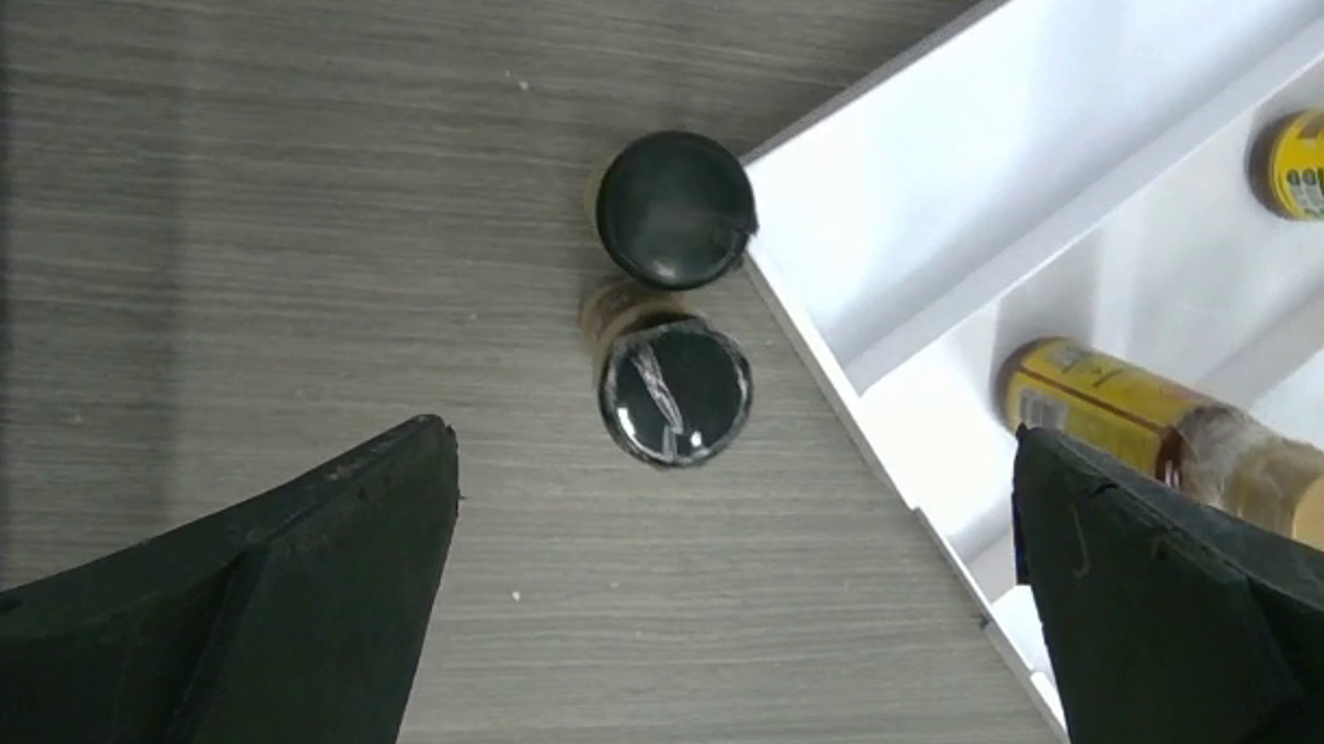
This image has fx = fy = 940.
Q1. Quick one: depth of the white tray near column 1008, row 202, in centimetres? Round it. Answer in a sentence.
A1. Looking through the camera, the white tray near column 1008, row 202 is about 36 cm away.

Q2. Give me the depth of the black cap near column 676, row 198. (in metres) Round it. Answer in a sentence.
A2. The black cap near column 676, row 198 is at a depth of 0.24 m.

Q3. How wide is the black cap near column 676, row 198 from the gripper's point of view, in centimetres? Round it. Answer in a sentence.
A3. For the black cap near column 676, row 198, the width is 4 cm.

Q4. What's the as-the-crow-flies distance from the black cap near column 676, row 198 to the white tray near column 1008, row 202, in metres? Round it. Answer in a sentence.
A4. The direct distance between the black cap near column 676, row 198 and the white tray near column 1008, row 202 works out to 0.18 m.

